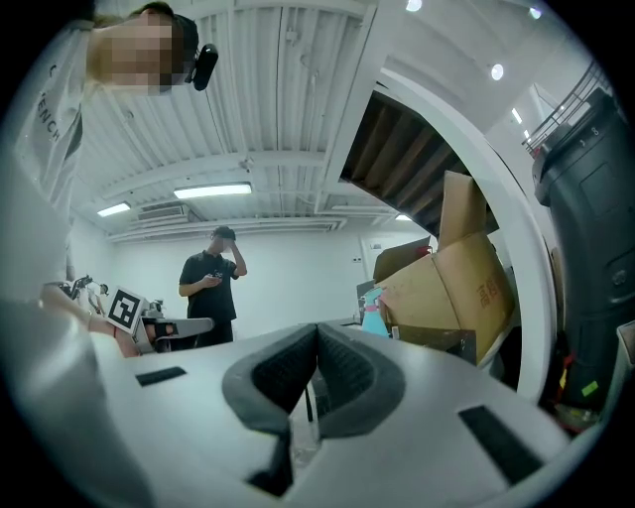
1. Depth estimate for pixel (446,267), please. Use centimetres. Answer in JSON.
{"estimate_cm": 41.2}
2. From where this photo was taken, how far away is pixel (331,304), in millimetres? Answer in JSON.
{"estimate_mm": 2812}
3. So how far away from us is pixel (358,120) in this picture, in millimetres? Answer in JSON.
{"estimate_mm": 1221}
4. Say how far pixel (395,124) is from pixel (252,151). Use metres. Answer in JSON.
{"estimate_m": 1.774}
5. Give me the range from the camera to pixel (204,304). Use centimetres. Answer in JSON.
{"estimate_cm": 78.2}
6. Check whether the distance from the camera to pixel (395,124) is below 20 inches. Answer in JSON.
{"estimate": false}
